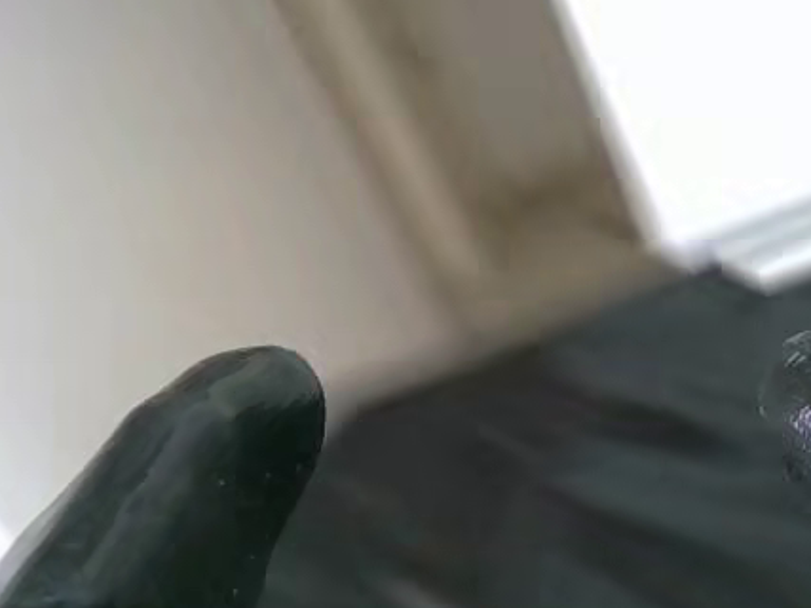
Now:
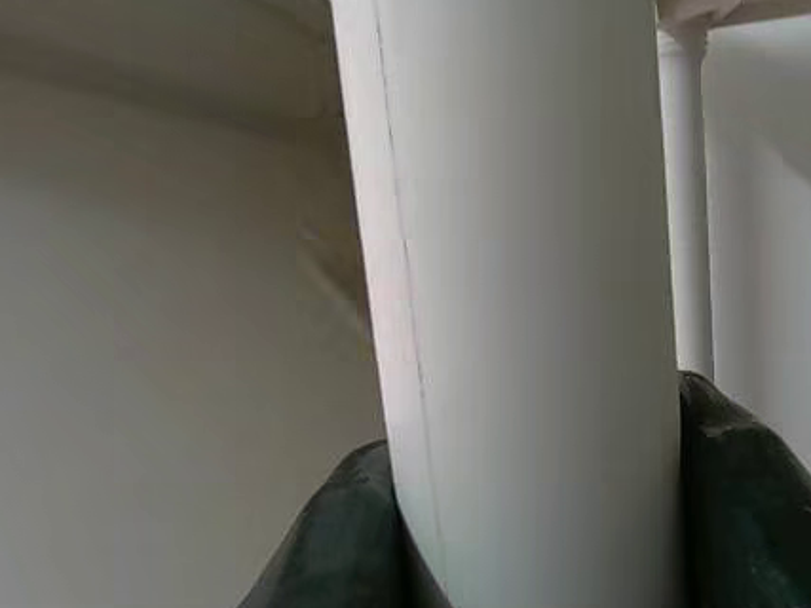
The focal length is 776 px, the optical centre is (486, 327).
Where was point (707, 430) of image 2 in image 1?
on the gripper
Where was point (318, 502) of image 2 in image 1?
on the gripper
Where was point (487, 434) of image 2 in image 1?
out of view
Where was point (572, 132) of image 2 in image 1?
out of view
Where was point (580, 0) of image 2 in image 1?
out of view
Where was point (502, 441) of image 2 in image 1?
out of view
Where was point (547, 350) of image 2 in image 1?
out of view
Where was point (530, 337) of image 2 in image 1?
out of view
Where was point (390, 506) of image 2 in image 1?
on the gripper
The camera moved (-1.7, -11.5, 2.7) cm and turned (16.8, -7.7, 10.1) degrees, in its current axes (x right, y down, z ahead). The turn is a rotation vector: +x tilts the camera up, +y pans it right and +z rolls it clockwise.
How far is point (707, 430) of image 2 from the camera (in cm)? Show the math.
In image 1: it moves with the camera, so can't triangulate
Depth ≈ 7.7 cm
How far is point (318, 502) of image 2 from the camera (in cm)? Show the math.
In image 1: it moves with the camera, so can't triangulate
Depth ≈ 7.2 cm
